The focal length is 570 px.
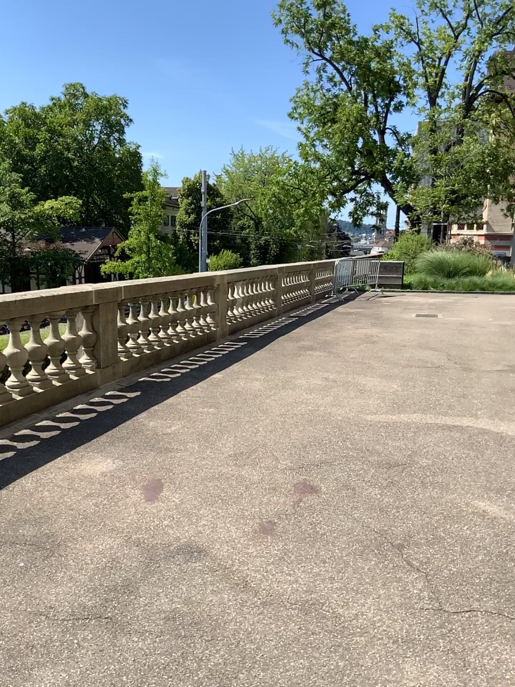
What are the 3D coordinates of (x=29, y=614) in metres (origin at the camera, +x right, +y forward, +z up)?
(-0.94, 2.37, -1.15)

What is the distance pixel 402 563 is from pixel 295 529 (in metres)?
0.60

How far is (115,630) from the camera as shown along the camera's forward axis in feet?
7.44

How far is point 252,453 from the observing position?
421 cm

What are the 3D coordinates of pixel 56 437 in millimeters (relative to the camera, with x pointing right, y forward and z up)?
(-1600, 4566, -811)

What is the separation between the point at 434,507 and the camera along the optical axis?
3.29 metres

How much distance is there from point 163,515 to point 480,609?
1.68 m

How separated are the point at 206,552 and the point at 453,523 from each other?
1.35 meters

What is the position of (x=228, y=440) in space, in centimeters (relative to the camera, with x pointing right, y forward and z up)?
(-23, 452, -82)

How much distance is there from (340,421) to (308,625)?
2717 mm

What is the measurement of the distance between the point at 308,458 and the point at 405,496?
32.8 inches

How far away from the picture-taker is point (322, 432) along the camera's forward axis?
4.67 metres

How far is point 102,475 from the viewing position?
3814 mm

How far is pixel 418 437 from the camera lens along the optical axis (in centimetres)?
443

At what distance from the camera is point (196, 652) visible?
2.12m

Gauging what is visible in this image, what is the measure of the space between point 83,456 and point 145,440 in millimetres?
521

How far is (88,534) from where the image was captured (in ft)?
9.93

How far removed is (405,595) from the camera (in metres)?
2.45
